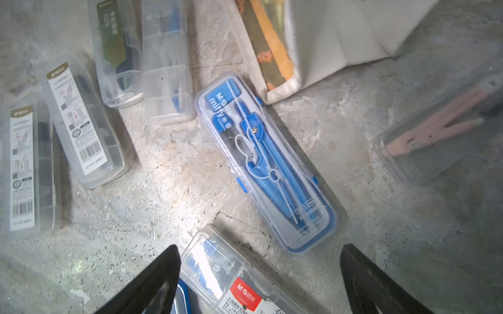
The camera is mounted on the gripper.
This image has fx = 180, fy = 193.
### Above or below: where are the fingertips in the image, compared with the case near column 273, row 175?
below

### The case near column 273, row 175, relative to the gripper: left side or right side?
right

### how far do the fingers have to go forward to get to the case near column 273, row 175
6.9 cm

